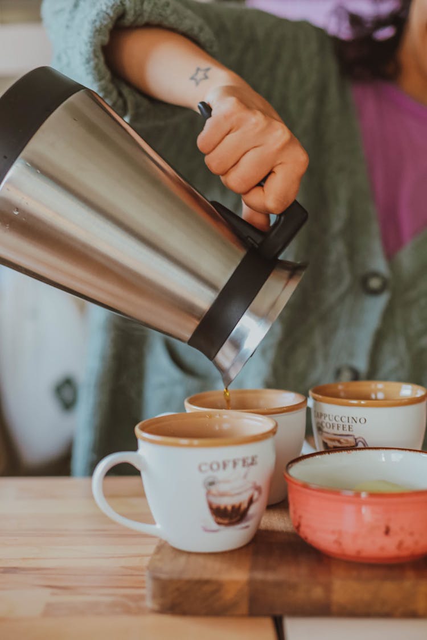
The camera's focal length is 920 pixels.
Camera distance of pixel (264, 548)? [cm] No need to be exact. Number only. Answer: 63
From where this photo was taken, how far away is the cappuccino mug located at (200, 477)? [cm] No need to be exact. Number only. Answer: 60
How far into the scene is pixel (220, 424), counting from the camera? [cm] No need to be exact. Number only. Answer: 67
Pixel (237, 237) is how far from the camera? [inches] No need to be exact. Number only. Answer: 27
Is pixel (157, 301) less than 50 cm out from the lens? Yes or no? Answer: no
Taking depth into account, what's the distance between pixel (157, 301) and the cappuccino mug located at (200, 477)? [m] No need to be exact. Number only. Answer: 0.14
